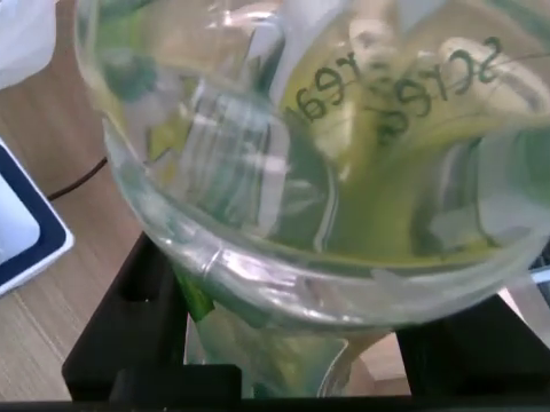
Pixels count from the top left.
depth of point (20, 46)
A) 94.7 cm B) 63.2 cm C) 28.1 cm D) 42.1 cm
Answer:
C
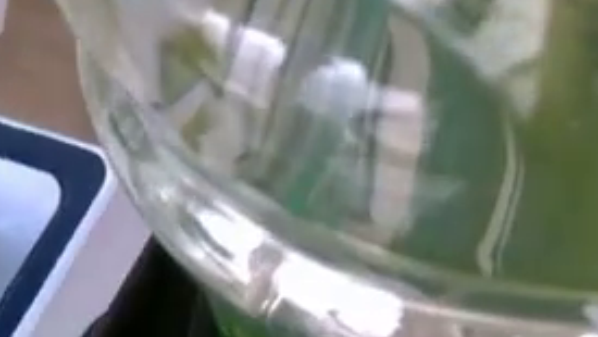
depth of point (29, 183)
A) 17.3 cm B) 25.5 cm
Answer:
B
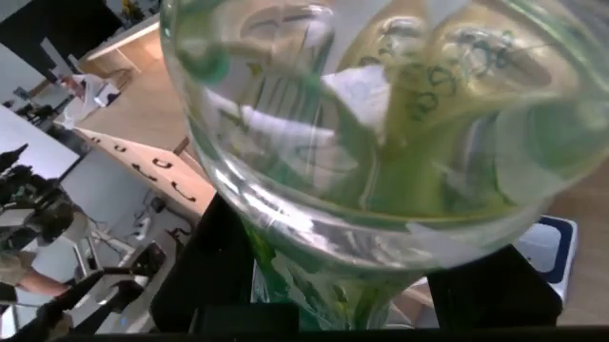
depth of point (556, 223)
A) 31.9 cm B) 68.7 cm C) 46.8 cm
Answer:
C
